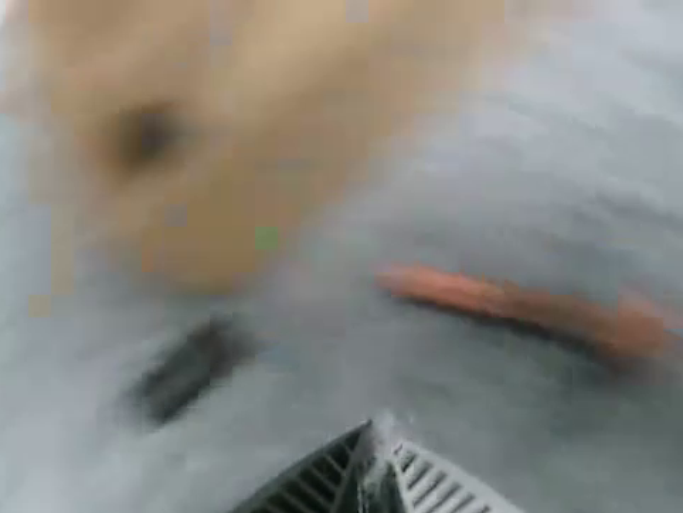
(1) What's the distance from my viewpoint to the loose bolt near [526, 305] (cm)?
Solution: 16.6cm
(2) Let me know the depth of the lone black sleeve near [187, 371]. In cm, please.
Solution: 20.8cm
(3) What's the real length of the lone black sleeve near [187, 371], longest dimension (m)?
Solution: 0.046m
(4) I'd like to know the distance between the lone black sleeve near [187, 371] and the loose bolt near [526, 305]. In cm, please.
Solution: 11.2cm
